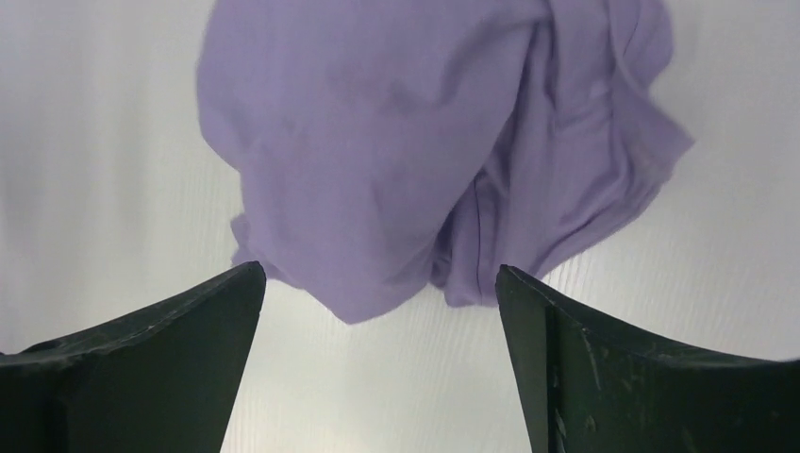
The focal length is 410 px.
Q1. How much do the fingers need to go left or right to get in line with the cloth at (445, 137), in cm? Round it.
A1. 3 right

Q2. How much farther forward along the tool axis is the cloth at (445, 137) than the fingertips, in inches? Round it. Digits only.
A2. 3

